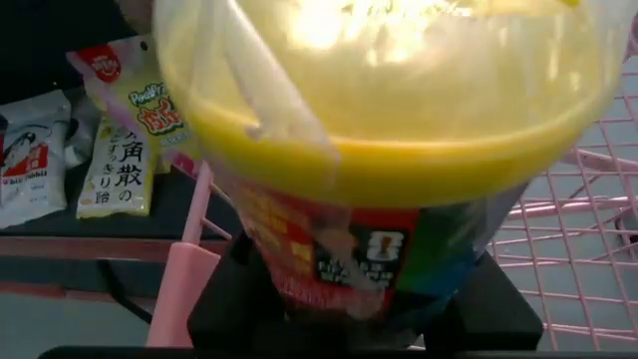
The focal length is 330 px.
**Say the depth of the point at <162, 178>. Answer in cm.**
approx. 47.5 centimetres

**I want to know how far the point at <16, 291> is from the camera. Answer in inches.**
approx. 41.9 inches

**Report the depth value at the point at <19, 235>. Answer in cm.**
approx. 51.0 centimetres

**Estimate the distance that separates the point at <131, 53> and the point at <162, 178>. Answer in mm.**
approx. 205 millimetres

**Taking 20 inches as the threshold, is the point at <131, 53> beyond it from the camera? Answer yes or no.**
no

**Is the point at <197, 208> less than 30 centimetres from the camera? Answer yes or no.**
yes

